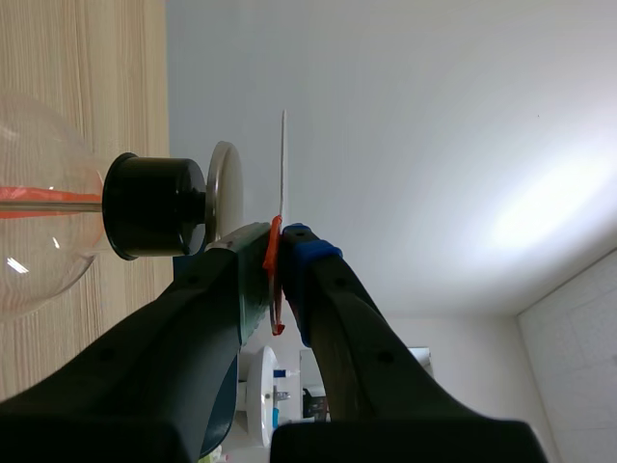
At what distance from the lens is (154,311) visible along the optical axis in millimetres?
74

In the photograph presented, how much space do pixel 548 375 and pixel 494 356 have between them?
1.185ft

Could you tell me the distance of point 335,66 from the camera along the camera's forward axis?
1.11 meters

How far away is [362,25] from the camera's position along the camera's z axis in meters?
1.01

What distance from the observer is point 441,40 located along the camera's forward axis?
1.06 m

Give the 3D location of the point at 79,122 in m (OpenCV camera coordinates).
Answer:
(-0.179, -0.081, 0.284)

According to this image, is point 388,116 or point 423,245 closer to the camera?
point 388,116

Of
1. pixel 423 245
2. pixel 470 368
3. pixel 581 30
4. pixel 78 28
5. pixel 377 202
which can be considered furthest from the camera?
pixel 470 368

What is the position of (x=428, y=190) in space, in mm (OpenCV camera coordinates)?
(490, -166, 1620)

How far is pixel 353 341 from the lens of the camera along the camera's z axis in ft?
0.22

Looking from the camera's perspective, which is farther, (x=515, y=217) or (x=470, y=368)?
(x=470, y=368)

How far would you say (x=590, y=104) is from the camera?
124.7 centimetres

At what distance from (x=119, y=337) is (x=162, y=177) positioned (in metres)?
0.07

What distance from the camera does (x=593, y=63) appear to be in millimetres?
1120

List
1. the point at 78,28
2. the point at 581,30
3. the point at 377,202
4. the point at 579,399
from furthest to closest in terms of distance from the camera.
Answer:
the point at 579,399 > the point at 377,202 > the point at 581,30 > the point at 78,28

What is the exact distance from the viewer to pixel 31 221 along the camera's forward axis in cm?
23.8

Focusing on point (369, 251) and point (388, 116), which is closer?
point (388, 116)

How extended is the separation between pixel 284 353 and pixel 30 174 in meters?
2.85

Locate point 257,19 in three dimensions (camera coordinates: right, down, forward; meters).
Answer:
(-0.149, -0.551, 0.985)

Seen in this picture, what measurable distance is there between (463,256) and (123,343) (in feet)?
7.32

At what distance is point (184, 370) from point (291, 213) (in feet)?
5.56

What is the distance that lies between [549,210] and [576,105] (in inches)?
25.20

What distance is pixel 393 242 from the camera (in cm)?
198.6
